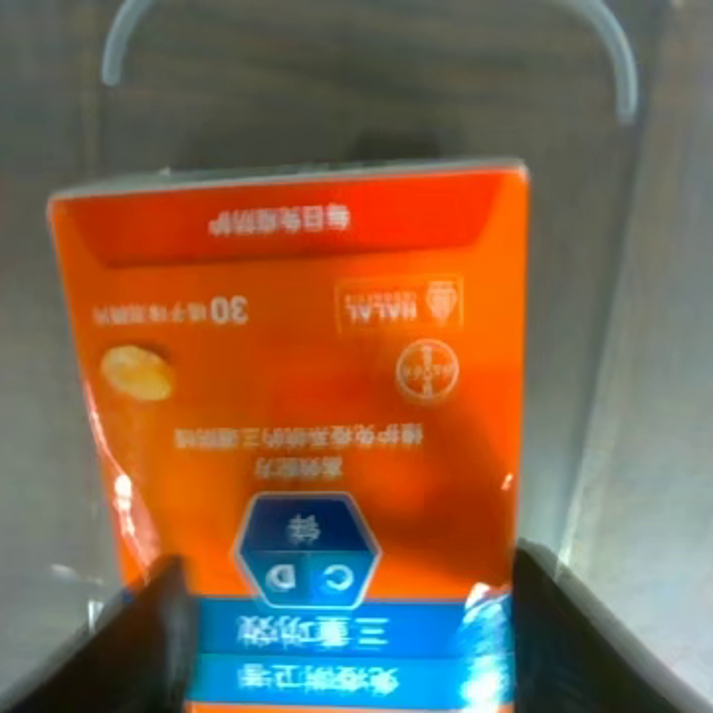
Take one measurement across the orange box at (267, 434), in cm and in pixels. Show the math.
Actual size ≈ 5.4 cm
Edge pixels: (96, 434), (517, 434)
Apparent size = 517 - 96 = 421 px
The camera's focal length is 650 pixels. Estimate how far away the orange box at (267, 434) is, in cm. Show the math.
Depth = focal length · actual size / apparent size = 650 · 5.4 / 421 = 8.3 cm
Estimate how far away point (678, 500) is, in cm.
14.3
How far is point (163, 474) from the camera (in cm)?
8.4
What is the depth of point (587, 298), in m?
0.132
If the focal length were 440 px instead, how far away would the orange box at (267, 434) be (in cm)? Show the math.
Depth = focal length · actual size / apparent size = 440 · 5.4 / 421 = 5.6 cm
